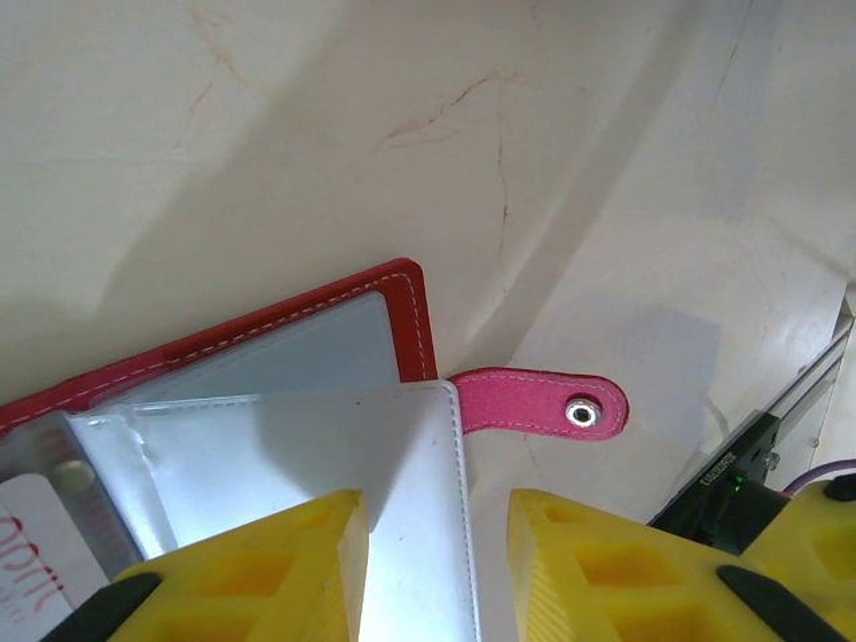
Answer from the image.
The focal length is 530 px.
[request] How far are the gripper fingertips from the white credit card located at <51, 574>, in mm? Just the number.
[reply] 65
